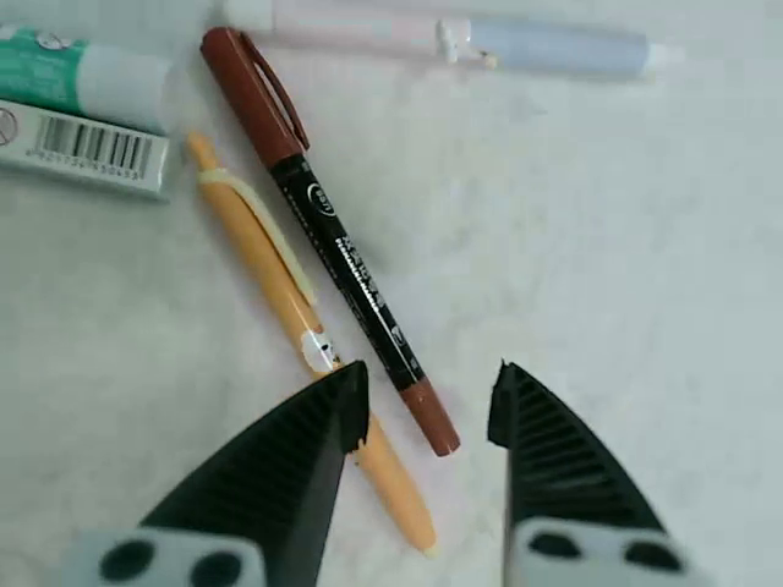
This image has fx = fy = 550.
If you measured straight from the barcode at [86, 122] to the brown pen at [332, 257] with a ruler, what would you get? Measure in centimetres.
approximately 8 centimetres

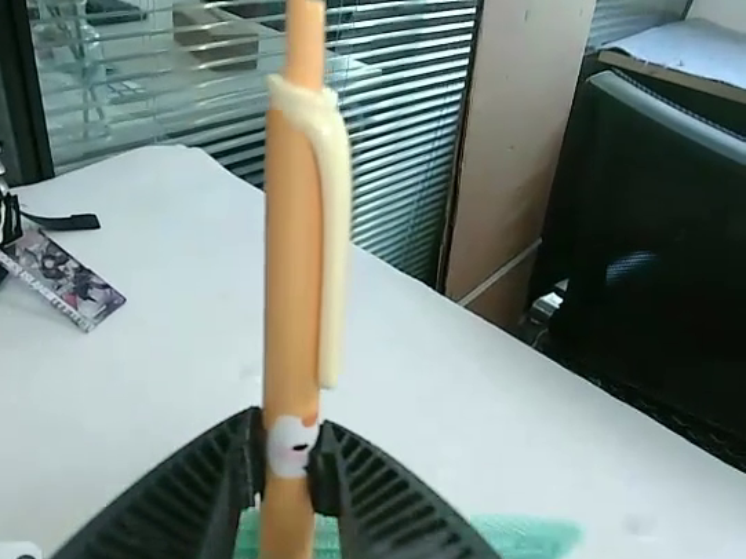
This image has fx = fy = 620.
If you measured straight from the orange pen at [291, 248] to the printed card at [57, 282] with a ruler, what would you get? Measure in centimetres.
approximately 44 centimetres

